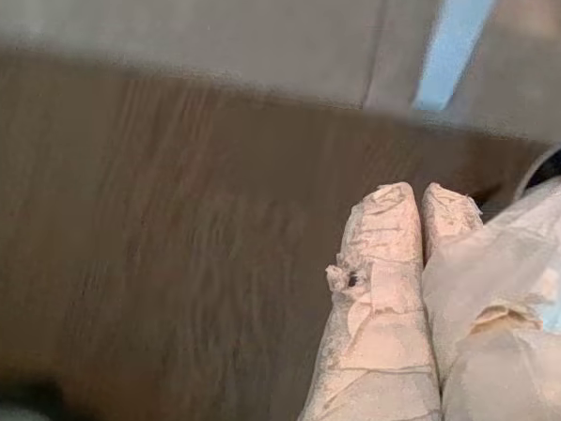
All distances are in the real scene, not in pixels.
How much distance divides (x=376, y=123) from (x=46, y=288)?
0.453 metres

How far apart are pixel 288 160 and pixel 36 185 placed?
312 mm

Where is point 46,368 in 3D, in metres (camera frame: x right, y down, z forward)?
(-0.275, 0.190, 0.757)

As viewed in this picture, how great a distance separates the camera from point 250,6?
0.822 metres

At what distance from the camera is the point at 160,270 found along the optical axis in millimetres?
763

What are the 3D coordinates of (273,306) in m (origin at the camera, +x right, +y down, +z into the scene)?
(-0.006, 0.117, 0.740)

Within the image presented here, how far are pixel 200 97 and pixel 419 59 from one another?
0.940 ft

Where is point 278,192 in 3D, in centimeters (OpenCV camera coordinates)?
(0.0, -2.2, 76.8)

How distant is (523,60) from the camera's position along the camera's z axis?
77.6 cm

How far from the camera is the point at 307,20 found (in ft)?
2.662

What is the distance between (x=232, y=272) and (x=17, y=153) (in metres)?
0.310

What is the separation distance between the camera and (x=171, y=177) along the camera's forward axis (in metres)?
0.785

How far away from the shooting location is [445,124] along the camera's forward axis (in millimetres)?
766

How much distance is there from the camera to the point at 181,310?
2.464 ft

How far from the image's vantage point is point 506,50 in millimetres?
781

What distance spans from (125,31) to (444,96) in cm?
42.1

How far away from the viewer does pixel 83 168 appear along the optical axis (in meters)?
0.799

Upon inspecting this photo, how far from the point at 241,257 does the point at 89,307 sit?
191 millimetres
